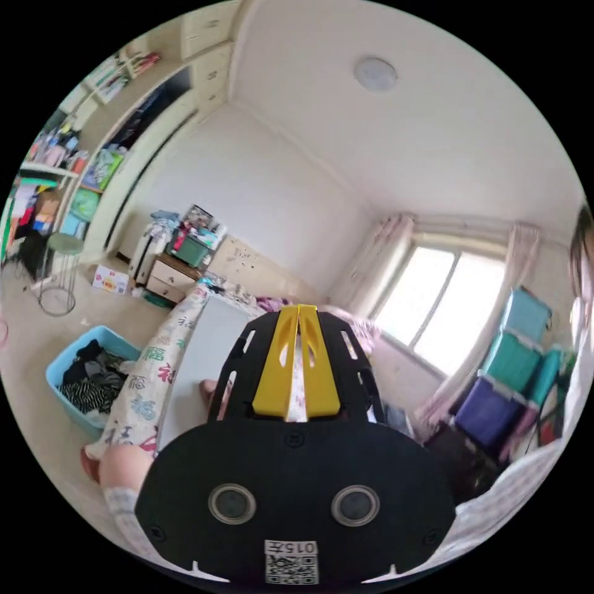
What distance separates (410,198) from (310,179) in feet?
5.110

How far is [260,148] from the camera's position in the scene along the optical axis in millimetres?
1921

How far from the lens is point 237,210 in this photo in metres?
2.164

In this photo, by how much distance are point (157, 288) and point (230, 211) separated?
1398 millimetres

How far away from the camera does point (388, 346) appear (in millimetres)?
1937

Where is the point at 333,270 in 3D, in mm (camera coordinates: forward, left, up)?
(2990, -611, 560)

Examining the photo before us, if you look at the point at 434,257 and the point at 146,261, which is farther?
the point at 434,257

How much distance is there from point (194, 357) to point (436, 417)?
1819mm

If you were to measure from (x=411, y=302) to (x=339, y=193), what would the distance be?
2103 mm

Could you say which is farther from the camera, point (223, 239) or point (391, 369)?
point (223, 239)

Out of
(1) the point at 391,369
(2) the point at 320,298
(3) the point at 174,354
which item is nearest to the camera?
(3) the point at 174,354

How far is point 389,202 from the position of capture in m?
2.356

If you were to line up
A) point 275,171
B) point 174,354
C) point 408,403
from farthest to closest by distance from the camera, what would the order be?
point 275,171
point 408,403
point 174,354

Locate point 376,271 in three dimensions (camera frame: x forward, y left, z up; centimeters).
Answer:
(238.7, -114.8, 46.0)

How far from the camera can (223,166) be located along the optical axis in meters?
1.865

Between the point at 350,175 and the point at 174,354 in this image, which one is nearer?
the point at 174,354

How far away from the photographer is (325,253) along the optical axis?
9.349 feet

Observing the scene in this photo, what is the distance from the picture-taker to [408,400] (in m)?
1.436

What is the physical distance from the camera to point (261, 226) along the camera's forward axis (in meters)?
2.357

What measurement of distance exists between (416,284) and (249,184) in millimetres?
2789

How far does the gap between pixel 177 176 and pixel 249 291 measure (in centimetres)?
201.3

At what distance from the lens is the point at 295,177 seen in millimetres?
2274

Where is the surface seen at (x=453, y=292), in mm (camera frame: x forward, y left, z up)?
(1652, -1939, 120)
